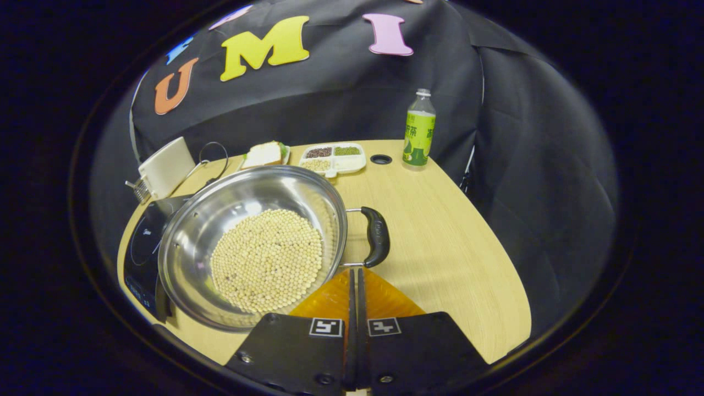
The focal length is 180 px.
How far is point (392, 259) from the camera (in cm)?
21.9
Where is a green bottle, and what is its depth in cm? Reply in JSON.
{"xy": [421, 110], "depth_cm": 29.6}
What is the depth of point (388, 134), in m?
0.683
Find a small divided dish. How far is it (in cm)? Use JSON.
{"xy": [328, 164], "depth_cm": 40.4}
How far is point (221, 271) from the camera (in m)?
0.187
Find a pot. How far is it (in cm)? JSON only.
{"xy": [260, 188], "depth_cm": 27.4}
